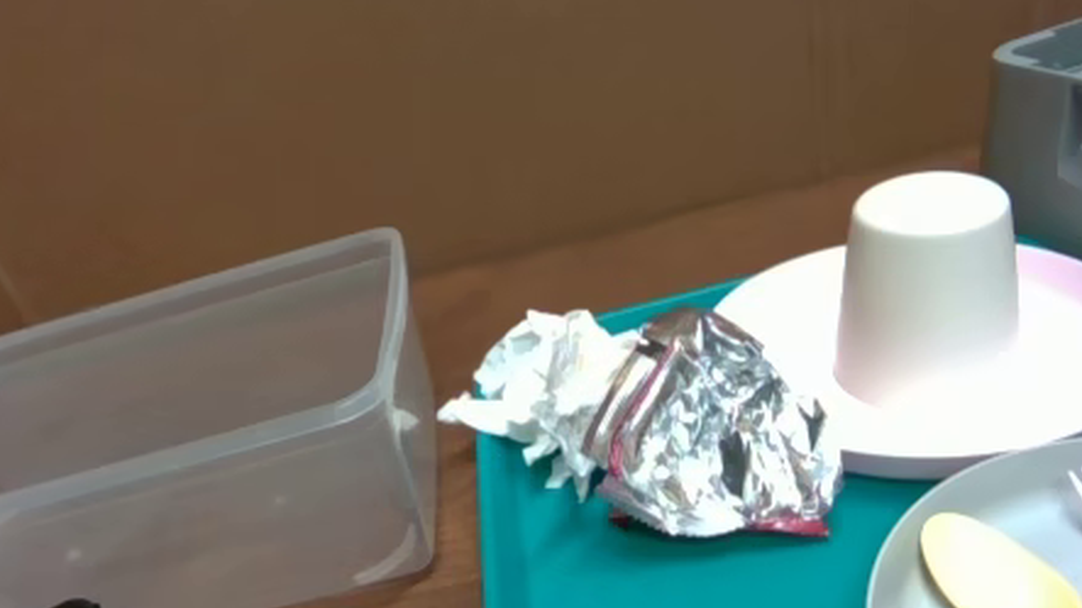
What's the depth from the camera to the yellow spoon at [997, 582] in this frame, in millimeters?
252 millimeters or so.
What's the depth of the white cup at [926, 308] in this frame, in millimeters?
315 millimeters or so.
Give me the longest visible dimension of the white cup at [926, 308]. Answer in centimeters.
Maybe 9.5 centimeters.
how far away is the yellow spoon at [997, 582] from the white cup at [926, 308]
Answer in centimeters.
Just about 11.3 centimeters.
